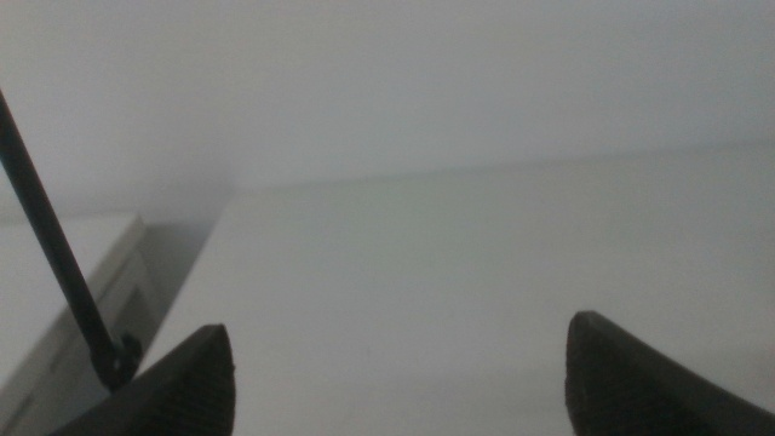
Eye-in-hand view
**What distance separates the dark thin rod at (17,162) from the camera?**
Around 15.7 inches.

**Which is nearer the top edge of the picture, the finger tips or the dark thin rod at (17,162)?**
The dark thin rod at (17,162).

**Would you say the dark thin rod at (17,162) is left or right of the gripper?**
Left.

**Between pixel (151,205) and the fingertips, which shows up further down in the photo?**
The fingertips.

